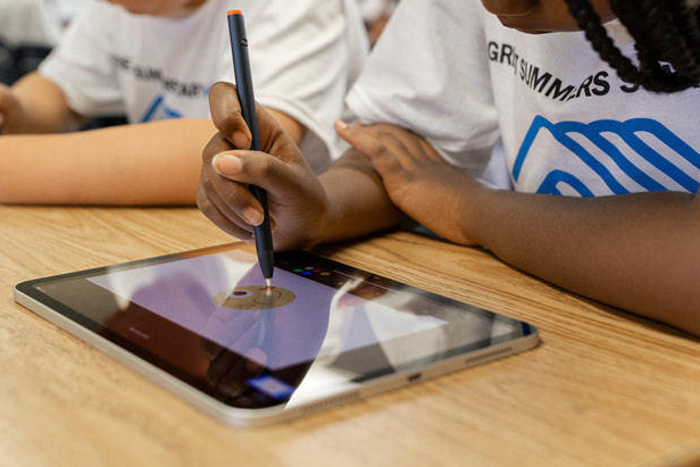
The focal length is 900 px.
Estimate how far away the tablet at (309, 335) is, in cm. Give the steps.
Endpoints: (17, 286), (536, 345)
Actual size: about 28.0 cm
Size in the image = sqrt((536 - 17)^2 + (345 - 286)^2) = 522 px
Depth = focal length * actual size / size in the image = 900 * 28.0 / 522 = 48.3 cm
